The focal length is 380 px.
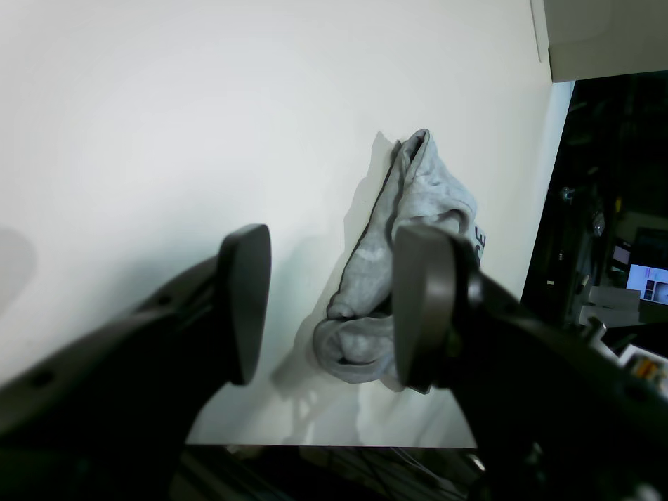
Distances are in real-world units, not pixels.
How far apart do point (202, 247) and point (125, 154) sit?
0.07 m

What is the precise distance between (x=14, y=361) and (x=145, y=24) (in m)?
0.17

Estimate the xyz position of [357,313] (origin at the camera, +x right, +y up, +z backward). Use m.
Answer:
(0.020, -0.053, -0.321)

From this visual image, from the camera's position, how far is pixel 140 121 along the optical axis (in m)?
0.20

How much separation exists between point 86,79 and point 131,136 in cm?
3.0

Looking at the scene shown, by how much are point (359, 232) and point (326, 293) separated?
0.06 m

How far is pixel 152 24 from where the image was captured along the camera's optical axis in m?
0.19

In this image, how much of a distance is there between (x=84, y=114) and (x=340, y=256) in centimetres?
21.0

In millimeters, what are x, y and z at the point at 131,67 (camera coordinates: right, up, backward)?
(-100, 90, -191)

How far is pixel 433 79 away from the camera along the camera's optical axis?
1.322 ft

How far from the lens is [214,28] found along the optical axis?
218mm

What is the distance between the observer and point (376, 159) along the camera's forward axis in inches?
13.80

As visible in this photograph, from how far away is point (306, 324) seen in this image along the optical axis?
0.32m

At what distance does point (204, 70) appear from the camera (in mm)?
218

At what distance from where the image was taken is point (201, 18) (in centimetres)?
21.1

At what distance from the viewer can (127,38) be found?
0.19 metres

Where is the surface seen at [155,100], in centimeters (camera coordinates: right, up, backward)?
(-9.3, 7.8, -20.2)

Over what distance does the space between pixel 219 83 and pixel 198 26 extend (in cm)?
3.0
